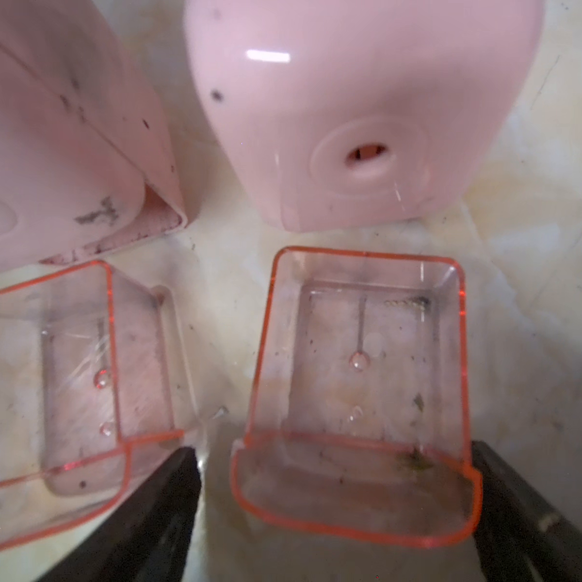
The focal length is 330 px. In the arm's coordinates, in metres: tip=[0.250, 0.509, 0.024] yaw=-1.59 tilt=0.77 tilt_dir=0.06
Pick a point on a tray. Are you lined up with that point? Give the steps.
Tray: at (354, 382)
Going straight down, the gripper lands at: (331, 467)
Error right in the image ≈ 0.009 m
Error up in the image ≈ 0.024 m
Image right, in the arm's axes = (cos(yaw), sin(yaw)) = (cos(-1.59), sin(-1.59)) = (-0.019, -1.000)
Image up, in the arm's axes = (-sin(yaw), cos(yaw)) = (1.000, -0.019)
Move = error right * image right + error up * image up = 0.009 * (-0.019, -1.000) + 0.024 * (1.000, -0.019) = (0.024, -0.009) m
New position = tip + move = (0.250, 0.509) + (0.024, -0.009) = (0.274, 0.500) m
Distance to move = sqrt(0.024^2 + (-0.009)^2) = 0.026 m
Lined up (within 0.02 m)? 0.026 >= 0.02, so no
